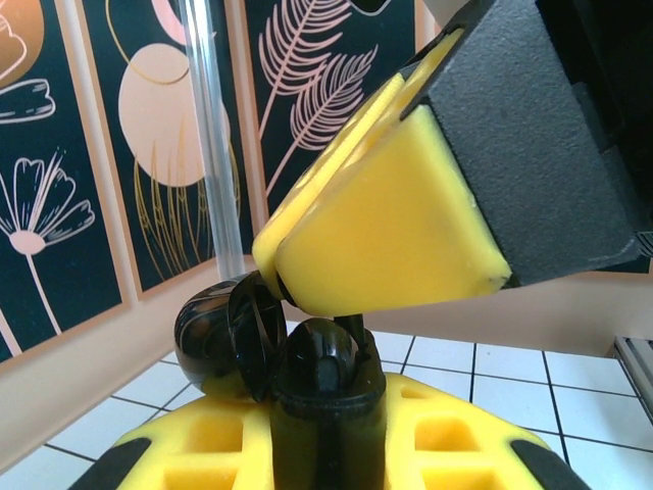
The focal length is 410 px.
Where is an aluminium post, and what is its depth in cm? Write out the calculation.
Pixel: (208, 133)
Opposite edges: (200, 140), (228, 136)
Size in pixels = √((228 − 200)² + (140 − 136)²) = 28 px
Actual size ≈ 5.8 cm
Depth = focal length × actual size ÷ size in pixels = 410 × 5.8 ÷ 28 = 84.9 cm
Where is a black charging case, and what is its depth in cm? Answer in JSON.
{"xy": [325, 383], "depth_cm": 6.3}
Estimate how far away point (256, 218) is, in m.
0.857
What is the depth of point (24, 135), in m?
0.507
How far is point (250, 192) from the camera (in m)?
0.843
